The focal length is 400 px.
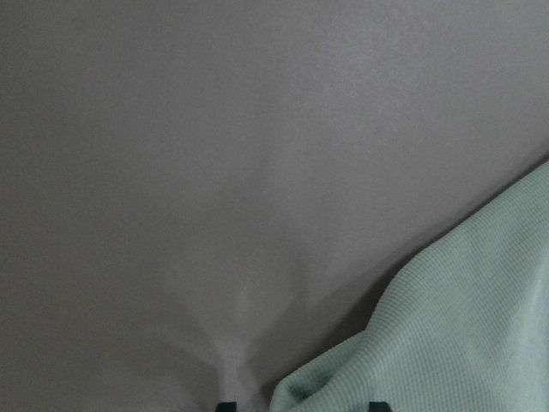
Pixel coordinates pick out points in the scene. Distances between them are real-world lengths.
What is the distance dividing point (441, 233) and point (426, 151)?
41 mm

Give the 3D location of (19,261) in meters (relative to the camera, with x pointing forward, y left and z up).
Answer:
(0.129, 0.083, -0.017)

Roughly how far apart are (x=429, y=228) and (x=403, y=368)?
0.065m

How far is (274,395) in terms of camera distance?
161mm

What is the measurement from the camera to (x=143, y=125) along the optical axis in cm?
14.2

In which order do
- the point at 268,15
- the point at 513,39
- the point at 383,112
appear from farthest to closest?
the point at 513,39
the point at 383,112
the point at 268,15

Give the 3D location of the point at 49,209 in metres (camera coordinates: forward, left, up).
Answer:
(0.132, 0.075, 0.000)

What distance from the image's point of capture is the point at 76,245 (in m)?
0.135

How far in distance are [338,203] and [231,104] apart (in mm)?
61

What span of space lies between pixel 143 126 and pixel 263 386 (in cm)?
11.2

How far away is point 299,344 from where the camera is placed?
0.168m

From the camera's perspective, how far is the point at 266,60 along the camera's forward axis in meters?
0.158

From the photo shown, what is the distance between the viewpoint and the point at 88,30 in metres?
0.135

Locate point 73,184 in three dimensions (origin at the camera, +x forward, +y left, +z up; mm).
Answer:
(134, 68, 8)

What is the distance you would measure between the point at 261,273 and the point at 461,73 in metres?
0.138

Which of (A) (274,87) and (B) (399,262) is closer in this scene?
(A) (274,87)

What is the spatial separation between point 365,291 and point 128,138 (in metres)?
0.118

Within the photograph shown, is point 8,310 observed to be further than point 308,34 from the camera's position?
No

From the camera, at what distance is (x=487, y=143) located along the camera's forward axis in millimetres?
203

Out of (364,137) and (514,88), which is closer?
(364,137)

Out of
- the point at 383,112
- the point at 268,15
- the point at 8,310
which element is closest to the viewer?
the point at 8,310

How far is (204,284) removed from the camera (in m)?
0.152

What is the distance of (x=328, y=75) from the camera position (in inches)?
6.64
